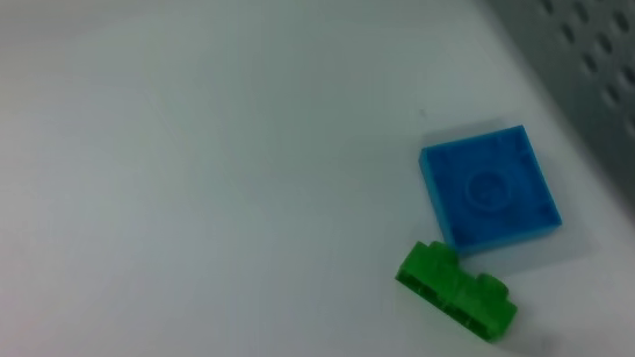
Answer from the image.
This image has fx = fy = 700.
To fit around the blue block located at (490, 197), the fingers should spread 3 cm.
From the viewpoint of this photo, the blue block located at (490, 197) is 21 cm away.
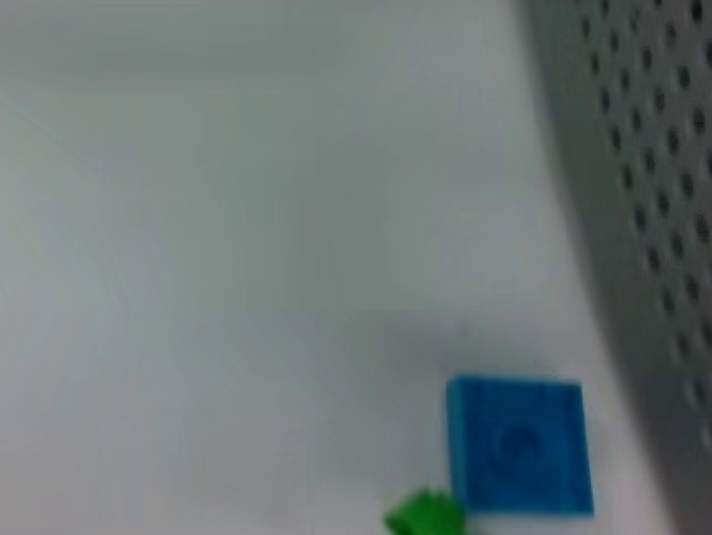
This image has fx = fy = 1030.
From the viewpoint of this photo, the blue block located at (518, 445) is 25 cm away.
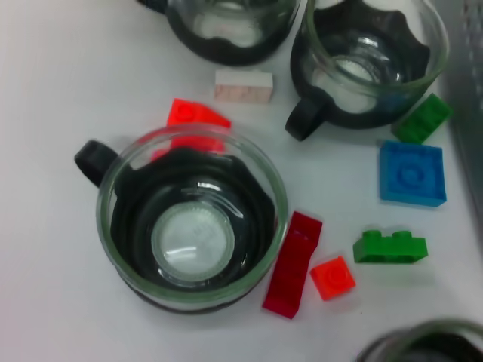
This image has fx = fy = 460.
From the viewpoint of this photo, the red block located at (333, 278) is 22 cm away.
